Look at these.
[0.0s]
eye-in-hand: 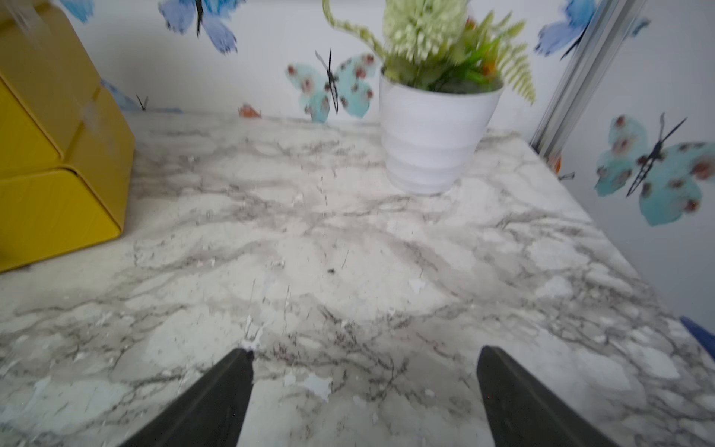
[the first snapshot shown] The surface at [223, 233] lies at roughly 25.7 cm from the camera.
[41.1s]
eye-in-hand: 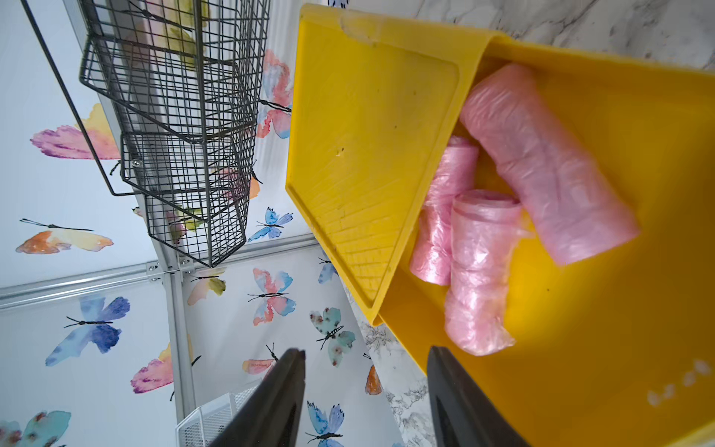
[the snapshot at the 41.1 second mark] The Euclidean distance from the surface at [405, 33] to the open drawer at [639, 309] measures 18.3 cm.
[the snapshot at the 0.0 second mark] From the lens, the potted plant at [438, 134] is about 24.6 cm away.
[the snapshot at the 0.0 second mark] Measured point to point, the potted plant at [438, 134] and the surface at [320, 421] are 23.8 cm apart.
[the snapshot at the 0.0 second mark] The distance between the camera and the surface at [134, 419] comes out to 15.0 cm.
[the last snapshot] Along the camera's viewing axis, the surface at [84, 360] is 48.5 cm out.
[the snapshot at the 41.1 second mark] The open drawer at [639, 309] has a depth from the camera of 13.0 cm.
